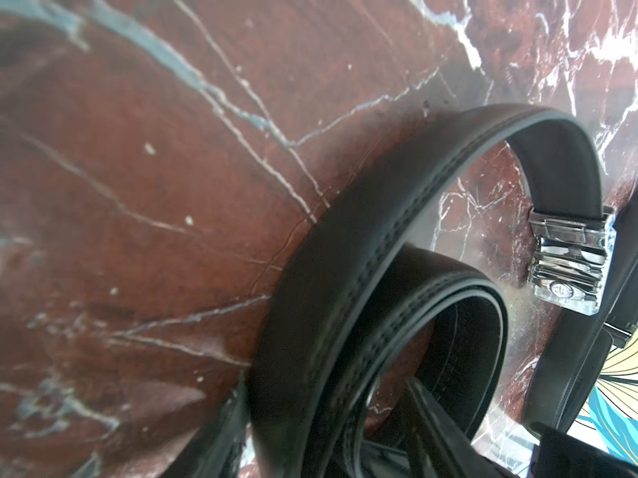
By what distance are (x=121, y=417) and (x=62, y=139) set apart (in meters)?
0.070

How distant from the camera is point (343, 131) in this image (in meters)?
0.089

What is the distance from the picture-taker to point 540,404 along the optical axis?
0.317m

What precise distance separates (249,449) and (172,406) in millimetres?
41

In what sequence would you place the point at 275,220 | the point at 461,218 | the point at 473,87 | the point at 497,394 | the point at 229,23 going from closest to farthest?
the point at 229,23, the point at 275,220, the point at 473,87, the point at 461,218, the point at 497,394

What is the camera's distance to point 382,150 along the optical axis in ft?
0.328

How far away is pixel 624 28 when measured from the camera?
0.597 feet

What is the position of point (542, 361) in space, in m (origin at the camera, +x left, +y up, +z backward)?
(-0.265, -0.136, -0.310)

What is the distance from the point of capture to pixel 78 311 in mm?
66

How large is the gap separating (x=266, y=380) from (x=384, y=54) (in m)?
0.107

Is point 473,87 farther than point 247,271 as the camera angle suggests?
Yes

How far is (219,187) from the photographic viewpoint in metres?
0.074

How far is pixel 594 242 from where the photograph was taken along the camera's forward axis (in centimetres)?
17.0

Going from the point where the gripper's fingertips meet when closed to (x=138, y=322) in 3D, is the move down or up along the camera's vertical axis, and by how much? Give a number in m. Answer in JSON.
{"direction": "up", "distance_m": 0.029}

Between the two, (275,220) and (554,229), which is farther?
(554,229)

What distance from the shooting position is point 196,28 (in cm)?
6.2

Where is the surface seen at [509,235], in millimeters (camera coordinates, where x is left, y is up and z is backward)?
(-129, 2, -178)

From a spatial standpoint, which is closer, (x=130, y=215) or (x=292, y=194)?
(x=130, y=215)

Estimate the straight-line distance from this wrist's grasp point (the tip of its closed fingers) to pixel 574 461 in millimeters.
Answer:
122

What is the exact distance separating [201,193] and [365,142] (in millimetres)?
57

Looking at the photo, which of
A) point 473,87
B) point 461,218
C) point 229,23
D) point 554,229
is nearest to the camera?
point 229,23

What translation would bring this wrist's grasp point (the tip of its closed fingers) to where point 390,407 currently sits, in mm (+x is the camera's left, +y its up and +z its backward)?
(-39, -42, -61)

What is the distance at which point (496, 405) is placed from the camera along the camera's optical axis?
27.2 centimetres

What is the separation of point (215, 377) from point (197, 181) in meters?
0.060

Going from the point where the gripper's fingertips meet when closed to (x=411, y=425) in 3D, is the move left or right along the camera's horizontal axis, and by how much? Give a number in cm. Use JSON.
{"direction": "right", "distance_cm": 2.6}

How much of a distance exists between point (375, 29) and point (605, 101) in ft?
0.778

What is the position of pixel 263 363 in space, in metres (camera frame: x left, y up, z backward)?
(0.018, -0.038, -0.089)
